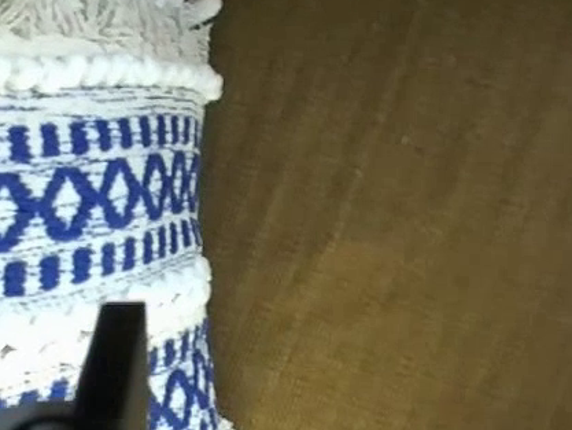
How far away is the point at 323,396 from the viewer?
2.576 feet

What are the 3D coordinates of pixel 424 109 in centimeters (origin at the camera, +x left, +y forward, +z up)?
(-10.0, 74.4, 7.7)

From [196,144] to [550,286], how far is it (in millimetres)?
310

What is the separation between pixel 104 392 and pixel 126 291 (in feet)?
1.425

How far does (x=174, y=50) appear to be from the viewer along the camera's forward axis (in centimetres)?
61.3

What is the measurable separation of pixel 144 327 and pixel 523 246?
0.665m

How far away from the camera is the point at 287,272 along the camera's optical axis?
0.756 meters

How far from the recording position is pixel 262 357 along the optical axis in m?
0.772

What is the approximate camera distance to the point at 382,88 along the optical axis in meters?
0.738

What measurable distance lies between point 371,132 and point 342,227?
0.073 m

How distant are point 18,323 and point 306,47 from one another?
1.086 ft

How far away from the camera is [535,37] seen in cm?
74.6

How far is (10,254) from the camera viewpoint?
18.70 inches

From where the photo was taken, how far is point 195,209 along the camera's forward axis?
67.1cm

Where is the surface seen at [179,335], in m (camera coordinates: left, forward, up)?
(0.068, 0.631, -0.076)

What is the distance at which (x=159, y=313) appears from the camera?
59.2 centimetres

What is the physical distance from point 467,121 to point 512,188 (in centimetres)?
6.4

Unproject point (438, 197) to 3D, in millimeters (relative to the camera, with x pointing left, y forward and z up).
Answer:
(-113, 760, 13)
